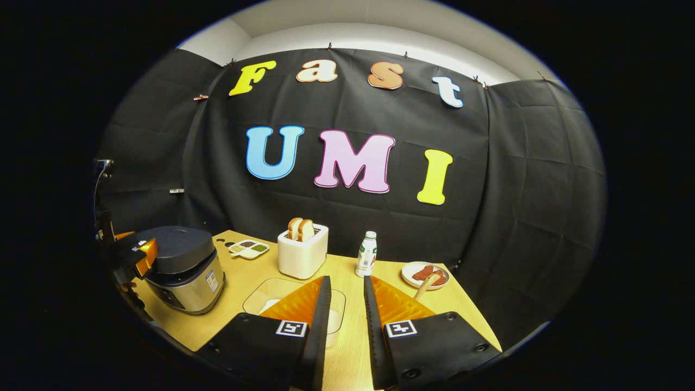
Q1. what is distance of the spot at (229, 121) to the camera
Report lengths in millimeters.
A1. 694

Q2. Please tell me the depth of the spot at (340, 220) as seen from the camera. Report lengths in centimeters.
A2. 81.1

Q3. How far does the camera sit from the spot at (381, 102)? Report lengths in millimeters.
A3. 755

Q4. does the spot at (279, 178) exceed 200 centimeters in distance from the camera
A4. no

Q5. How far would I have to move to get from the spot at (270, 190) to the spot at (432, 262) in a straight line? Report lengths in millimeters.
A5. 962

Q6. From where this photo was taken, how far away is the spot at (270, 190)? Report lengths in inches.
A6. 31.1

